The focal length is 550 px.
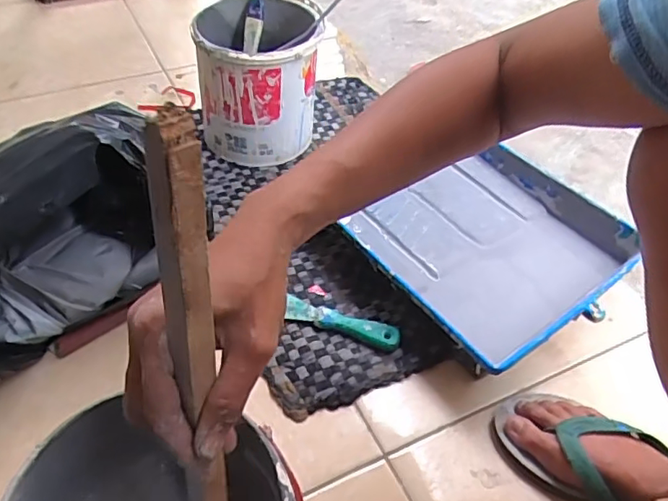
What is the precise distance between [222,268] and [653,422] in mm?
648

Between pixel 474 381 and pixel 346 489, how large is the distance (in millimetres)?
188

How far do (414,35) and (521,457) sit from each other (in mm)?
1287

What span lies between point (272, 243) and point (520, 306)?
18.67 inches

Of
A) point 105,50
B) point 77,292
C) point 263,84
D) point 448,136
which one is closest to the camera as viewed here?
point 448,136

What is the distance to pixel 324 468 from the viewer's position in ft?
1.789

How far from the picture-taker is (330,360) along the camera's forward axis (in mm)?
621

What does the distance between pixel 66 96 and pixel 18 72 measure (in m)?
0.247

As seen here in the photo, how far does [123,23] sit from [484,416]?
1058mm

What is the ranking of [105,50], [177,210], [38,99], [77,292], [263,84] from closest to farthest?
[177,210], [77,292], [263,84], [38,99], [105,50]

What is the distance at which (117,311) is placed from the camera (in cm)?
60.9

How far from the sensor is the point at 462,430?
22.97 inches

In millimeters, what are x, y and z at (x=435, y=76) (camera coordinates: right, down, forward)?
(69, -119, 384)

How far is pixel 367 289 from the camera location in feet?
2.252

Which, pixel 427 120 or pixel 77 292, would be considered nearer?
pixel 427 120

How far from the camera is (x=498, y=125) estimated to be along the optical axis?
384 mm

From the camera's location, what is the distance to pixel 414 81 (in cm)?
38.2

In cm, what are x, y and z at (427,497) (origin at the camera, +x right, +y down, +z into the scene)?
(8.8, 23.6, 53.9)

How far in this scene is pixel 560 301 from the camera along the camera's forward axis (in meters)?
0.691

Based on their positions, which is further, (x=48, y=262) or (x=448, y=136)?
(x=48, y=262)

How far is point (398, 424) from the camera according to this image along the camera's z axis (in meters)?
0.583

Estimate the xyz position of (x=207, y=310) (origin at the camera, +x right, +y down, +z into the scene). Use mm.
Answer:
(-58, 28, 251)

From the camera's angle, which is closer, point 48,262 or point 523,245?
point 48,262
